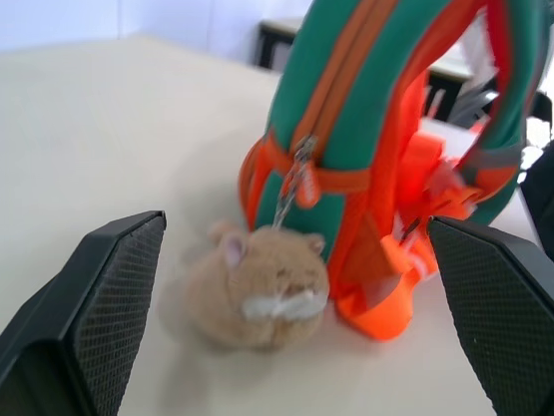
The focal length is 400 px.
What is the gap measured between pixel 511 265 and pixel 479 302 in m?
0.01

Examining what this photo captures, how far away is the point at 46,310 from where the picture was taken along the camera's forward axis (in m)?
0.06

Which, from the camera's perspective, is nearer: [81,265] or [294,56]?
[81,265]

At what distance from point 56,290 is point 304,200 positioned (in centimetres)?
16.0

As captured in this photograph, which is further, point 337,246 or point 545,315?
point 337,246

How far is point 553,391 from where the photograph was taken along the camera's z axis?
2.42 inches

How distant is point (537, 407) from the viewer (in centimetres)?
6.4

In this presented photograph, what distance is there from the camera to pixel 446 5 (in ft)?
0.59

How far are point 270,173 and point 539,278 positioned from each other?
0.19 meters

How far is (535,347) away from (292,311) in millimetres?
145

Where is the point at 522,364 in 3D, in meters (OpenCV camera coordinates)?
(0.042, 0.027, 0.068)

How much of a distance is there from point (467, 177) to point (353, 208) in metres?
0.09

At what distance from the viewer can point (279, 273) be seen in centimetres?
19.4

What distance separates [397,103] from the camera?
0.20m

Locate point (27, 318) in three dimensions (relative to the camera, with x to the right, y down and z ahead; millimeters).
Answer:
(-39, 17, 60)

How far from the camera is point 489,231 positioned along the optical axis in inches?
3.31

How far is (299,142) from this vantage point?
21.6cm

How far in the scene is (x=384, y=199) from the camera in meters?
0.23

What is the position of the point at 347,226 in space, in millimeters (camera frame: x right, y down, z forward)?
(41, 11, 230)
